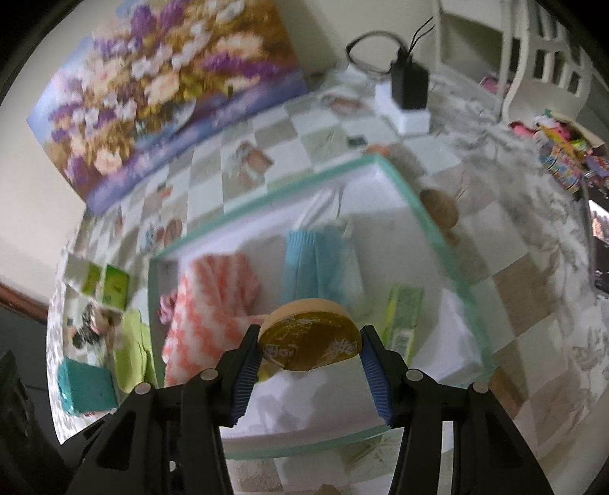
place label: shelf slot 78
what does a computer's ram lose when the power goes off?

the data stored in it

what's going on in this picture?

a black gripper is holding a round yellowish item over a white tray with a green rim, which has a pink and white cloth and a blue item in it, on a table with a checked cover.

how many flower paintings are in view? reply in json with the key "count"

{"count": 1}

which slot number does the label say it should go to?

slot 78

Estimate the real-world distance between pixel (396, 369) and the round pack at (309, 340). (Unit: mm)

about 42 mm

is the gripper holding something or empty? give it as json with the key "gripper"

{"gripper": "holding something"}

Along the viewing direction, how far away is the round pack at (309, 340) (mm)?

about 104 mm

